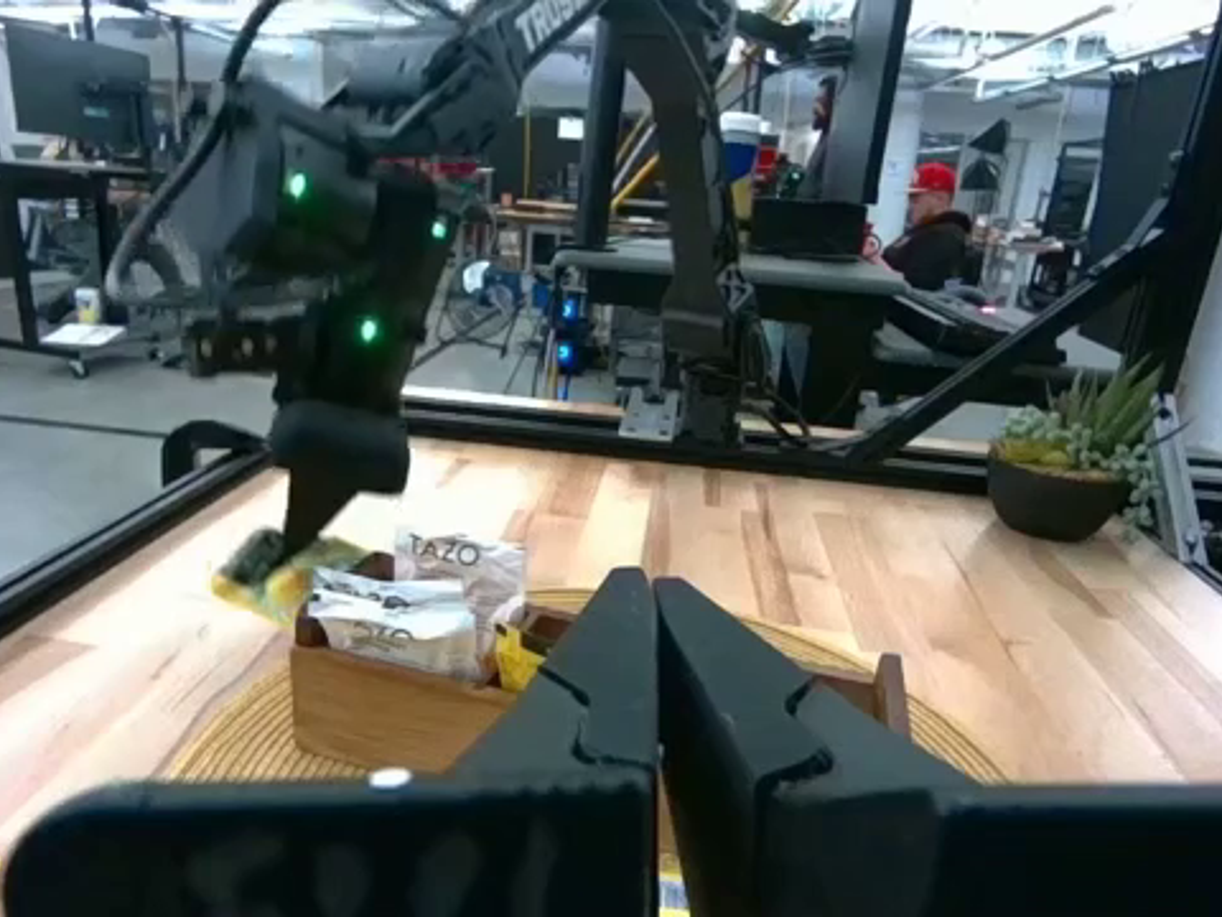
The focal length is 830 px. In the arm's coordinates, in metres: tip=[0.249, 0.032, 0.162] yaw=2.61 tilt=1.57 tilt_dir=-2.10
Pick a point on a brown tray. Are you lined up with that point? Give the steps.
Brown tray: at (431, 694)
Going straight down, the gripper lands: below the picture
Gap right in the picture ≈ -0.071 m
Gap up in the picture ≈ 0.227 m
Picture right, in the arm's axes = (cos(yaw), sin(yaw)) = (cos(2.61), sin(2.61)) = (-0.862, 0.507)
Picture up, in the arm's axes = (-sin(yaw), cos(yaw)) = (-0.507, -0.862)
Move = gap right · picture right + gap up · picture up = -0.071 · (-0.862, 0.507) + 0.227 · (-0.507, -0.862) = (-0.054, -0.232) m
Target = tip + move = (0.249, 0.032) + (-0.054, -0.232) = (0.195, -0.200) m
Distance to move = √((-0.054)² + (-0.232)²) = 0.238 m
Lined up (within 0.02 m)? 0.238 ≥ 0.02, so no
